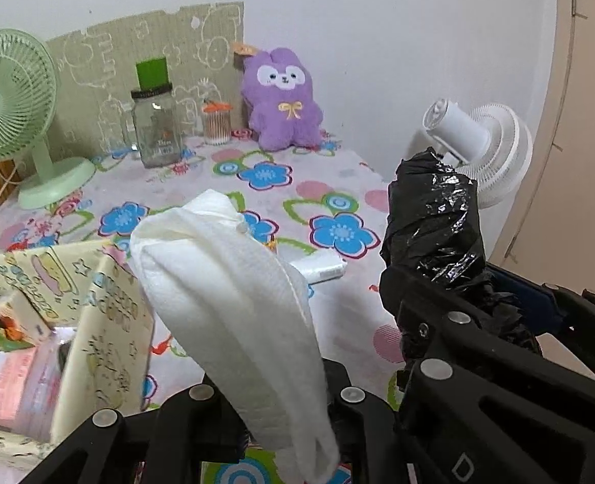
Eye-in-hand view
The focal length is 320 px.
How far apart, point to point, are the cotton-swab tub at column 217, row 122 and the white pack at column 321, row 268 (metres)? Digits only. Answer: 0.389
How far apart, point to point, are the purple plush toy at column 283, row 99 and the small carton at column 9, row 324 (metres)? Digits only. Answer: 0.513
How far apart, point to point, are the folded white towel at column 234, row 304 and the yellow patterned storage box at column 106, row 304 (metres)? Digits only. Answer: 0.140
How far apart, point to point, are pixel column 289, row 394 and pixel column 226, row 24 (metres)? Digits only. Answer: 0.643
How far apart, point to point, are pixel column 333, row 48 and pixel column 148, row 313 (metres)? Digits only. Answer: 0.632
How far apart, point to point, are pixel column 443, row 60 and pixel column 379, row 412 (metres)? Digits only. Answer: 0.881
